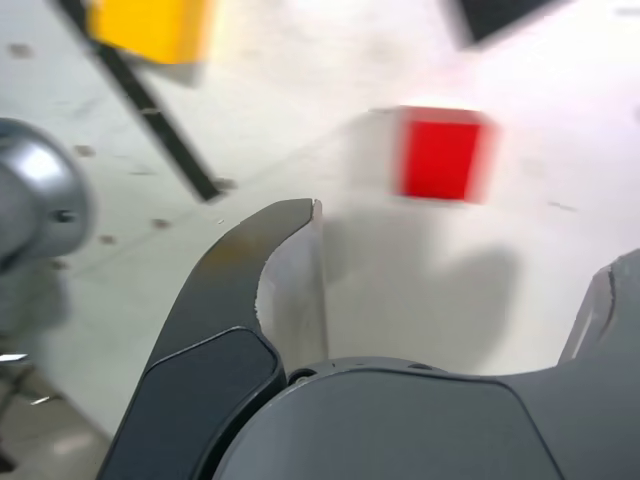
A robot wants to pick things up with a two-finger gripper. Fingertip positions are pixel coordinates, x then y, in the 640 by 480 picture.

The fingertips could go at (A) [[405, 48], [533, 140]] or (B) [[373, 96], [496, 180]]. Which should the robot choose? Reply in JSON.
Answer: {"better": "B", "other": "slips"}

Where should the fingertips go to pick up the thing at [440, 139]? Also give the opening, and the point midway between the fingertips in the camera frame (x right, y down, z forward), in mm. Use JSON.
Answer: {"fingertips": [[381, 144], [489, 149]], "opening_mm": 62, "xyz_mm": [68, -54, 226]}

